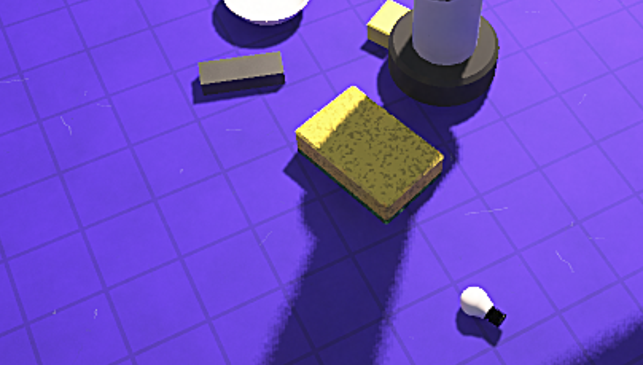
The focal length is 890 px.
- Who is nearer to the camera, the bulb near 481,306 or the block near 241,74? Reply in plain English.
- That would be the bulb.
- Any idea how far the block near 241,74 is from the bulb near 481,306? Reply in plain English.
- Estimated: 0.289 m.
- Which of the two, the spot at 398,354 or the spot at 540,24, is further from the camera? Reply in plain English.
- It would be the spot at 540,24.
- what's the real distance the spot at 239,16 to the spot at 89,160
Reply in plain English.
- My estimate is 0.179 m.
- For this image, determine the depth of the spot at 611,75. Reply in plain English.
- 0.765 m or so.
- Which is further off, the spot at 455,241 or the spot at 239,16? Reply in plain English.
- Farther: the spot at 239,16
- Can you measure the spot at 540,24 to the spot at 398,354? Reply in plain English.
- Approximately 0.347 m.
